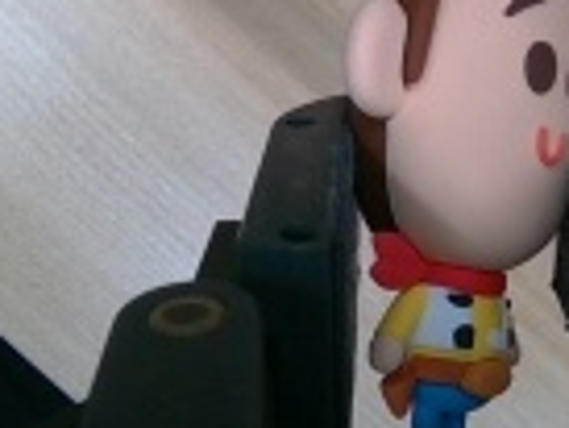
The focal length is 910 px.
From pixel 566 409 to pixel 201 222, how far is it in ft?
0.343

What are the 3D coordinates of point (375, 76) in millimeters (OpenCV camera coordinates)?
(10, -14, 93)

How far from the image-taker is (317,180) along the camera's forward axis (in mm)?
89

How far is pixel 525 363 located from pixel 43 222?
128 mm

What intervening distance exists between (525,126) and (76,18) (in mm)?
167

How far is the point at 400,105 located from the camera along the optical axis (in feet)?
0.305

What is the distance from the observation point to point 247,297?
7.7cm

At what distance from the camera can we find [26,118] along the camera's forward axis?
0.237 metres

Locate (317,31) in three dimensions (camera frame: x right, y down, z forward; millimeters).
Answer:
(9, -46, 224)

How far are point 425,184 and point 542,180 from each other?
12 millimetres

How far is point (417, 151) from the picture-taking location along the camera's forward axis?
3.61 inches

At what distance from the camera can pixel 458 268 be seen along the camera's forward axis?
0.307 feet

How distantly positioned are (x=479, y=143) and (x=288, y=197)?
0.020m

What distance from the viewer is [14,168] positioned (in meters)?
0.240

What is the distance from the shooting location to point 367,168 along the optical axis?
99 mm

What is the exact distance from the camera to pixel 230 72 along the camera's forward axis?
8.99 inches

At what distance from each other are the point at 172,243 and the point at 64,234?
0.028 metres

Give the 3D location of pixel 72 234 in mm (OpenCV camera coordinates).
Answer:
(-53, 5, 240)
